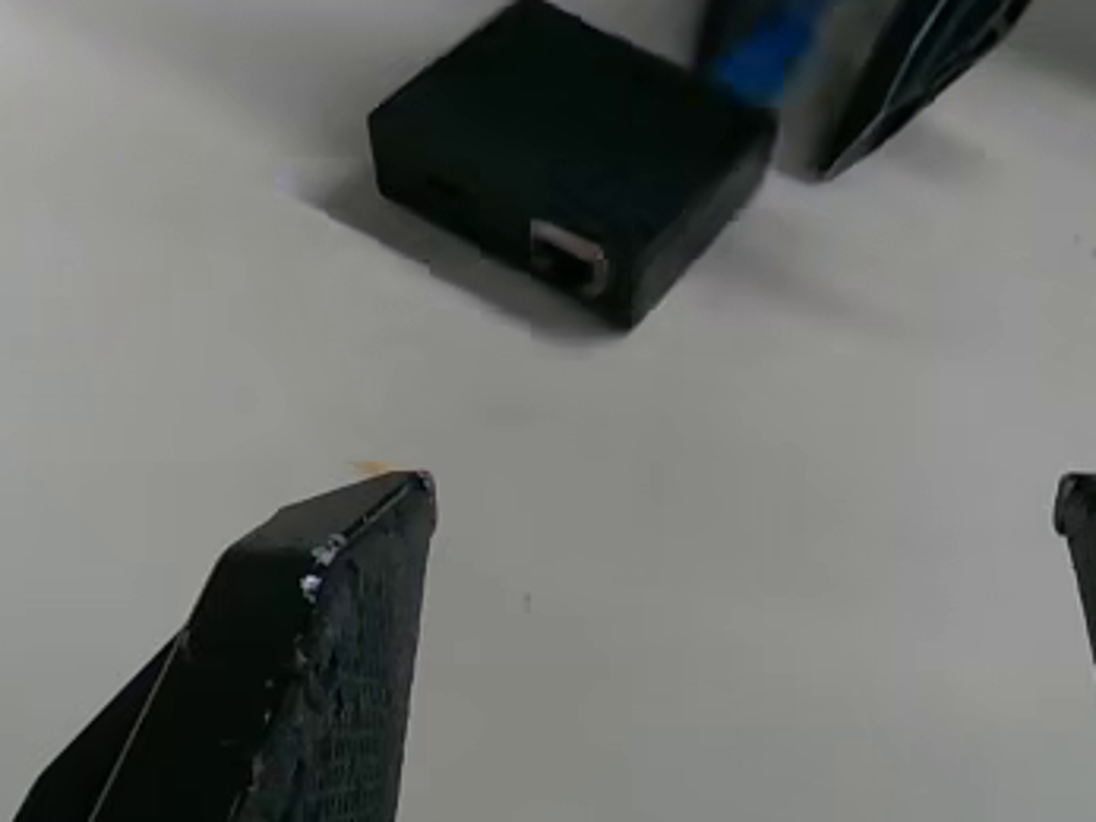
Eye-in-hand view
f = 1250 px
A gripper closing on the small black box at column 557, row 143 needs an opening of about 5.6 cm.
Along the camera's viewing axis, the small black box at column 557, row 143 is 20.4 cm out.
